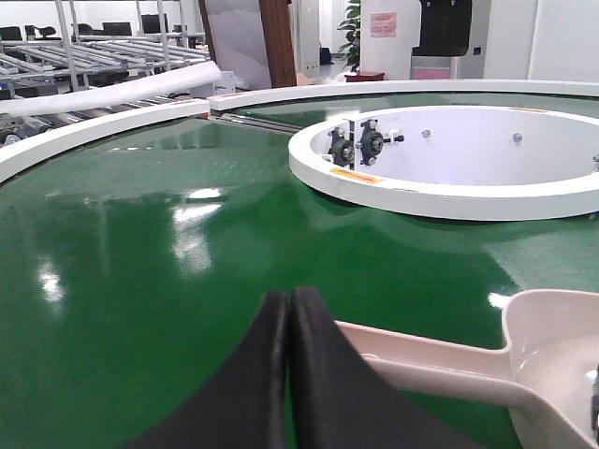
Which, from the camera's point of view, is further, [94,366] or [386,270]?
[386,270]

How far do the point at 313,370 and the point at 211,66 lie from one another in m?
1.845

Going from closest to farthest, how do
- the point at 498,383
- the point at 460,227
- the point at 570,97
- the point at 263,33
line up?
1. the point at 498,383
2. the point at 460,227
3. the point at 570,97
4. the point at 263,33

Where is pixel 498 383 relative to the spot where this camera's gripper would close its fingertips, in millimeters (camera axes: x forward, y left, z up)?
(111, -104, -59)

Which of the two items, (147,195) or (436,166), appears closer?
(147,195)

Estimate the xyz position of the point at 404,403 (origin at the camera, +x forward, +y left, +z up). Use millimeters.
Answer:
(70, -18, -30)

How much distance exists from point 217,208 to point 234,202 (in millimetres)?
29

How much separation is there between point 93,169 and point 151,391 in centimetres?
62.0

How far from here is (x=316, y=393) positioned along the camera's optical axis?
0.073 m

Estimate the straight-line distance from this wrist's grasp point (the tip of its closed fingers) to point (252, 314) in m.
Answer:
0.305

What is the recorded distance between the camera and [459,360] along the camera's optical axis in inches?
9.79

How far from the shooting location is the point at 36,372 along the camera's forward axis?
0.355 m

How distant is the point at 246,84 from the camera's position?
82.82 inches

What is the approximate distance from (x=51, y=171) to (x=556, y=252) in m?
0.808

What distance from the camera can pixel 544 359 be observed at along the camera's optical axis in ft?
1.121

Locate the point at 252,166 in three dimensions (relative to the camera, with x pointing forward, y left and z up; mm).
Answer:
(838, 64, 70)

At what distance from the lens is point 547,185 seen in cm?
57.7

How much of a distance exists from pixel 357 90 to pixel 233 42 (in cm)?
77.3

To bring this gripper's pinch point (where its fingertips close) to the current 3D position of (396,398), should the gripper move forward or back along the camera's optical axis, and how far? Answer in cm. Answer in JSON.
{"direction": "back", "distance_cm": 5.0}

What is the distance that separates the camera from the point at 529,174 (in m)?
1.021

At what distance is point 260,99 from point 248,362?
1441mm

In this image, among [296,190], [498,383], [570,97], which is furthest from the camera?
[570,97]

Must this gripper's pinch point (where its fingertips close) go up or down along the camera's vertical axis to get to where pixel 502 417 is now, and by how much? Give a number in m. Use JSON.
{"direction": "down", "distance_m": 0.104}

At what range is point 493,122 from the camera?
105.6 cm

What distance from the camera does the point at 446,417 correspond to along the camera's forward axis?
0.299 meters

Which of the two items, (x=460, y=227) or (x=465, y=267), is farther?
(x=460, y=227)

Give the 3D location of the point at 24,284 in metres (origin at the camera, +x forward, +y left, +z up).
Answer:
(0.478, 0.269, -0.081)
